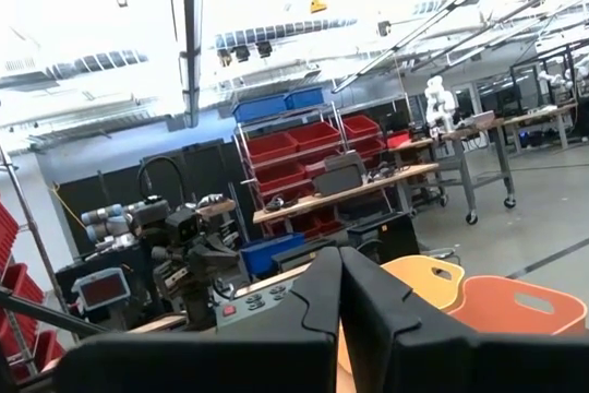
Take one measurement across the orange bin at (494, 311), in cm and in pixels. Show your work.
Real span ≈ 13.1 cm
Edges: (462, 303), (586, 307)
Span in pixels = √((586 - 462)² + (307 - 303)²) = 124 px
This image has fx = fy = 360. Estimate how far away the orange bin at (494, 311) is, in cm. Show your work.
Depth = focal length · real span / span in pixels = 360 · 13.1 / 124 = 38.0 cm
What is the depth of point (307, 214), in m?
3.357
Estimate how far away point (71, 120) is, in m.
4.016
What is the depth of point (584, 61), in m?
4.429
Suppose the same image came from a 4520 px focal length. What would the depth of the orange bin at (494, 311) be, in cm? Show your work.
Depth = focal length · real span / span in pixels = 4520 · 13.1 / 124 = 477.5 cm
